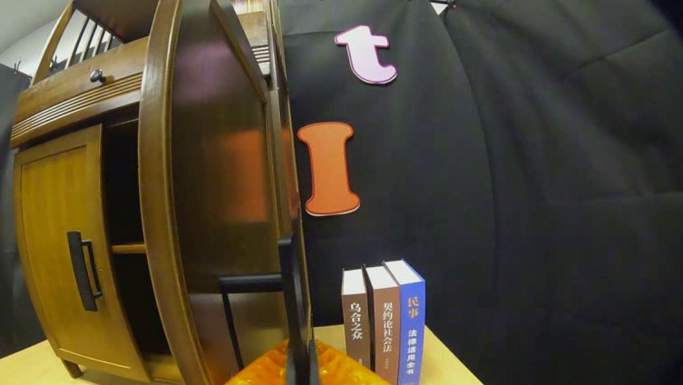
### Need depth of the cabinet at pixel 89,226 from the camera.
327 millimeters.

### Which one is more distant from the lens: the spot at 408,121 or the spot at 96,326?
The spot at 408,121.

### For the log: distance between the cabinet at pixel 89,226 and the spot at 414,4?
1378 millimeters.

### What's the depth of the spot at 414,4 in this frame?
974 millimeters.

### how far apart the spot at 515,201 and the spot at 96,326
1085 millimeters.

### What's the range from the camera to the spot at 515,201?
772 millimeters.

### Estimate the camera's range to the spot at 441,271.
827 millimeters.

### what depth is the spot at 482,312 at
804 millimeters.

